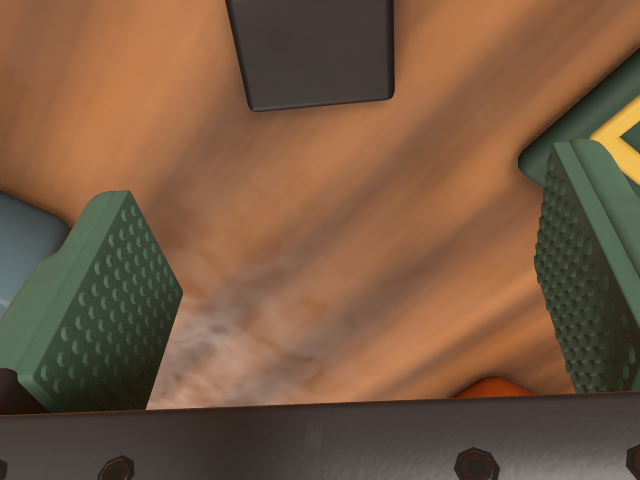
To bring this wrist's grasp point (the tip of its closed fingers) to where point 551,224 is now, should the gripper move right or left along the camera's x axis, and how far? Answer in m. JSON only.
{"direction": "right", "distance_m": 0.046}

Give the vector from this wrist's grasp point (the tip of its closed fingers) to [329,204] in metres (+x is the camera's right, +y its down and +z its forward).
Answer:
(-0.001, -0.012, 0.085)

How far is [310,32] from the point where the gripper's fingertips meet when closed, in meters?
0.067

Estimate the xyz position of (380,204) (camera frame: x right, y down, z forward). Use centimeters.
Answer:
(2.5, -1.4, 21.6)

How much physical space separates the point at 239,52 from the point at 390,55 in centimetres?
4.7

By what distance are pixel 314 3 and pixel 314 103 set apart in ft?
0.106

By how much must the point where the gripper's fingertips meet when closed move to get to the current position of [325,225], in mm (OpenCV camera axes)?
(-2, -3, 93)

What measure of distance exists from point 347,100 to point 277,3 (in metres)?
0.038

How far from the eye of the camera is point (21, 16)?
6.54 inches

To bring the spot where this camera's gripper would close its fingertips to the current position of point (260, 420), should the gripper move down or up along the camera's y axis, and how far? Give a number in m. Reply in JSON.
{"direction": "down", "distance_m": 0.026}

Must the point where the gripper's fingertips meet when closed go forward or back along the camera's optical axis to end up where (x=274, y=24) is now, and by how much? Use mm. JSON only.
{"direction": "forward", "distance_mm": 28}

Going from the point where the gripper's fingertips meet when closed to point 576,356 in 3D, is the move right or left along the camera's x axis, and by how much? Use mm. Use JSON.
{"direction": "right", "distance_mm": 47}

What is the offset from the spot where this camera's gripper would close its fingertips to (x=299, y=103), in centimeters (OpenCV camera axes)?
(-1.2, -4.3, 4.6)

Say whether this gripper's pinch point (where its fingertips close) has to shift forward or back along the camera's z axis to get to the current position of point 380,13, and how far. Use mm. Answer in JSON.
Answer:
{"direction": "forward", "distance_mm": 26}

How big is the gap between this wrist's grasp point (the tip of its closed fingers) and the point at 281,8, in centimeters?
7.2

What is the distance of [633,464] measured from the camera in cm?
5.6

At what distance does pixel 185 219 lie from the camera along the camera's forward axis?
8.75 inches

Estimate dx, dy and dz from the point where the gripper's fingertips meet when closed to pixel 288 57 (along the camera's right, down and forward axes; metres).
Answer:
(-0.015, -0.054, 0.035)

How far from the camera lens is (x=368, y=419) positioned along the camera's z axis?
0.065m

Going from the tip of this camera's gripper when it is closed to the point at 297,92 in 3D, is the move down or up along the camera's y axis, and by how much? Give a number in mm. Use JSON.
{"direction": "up", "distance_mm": 46}
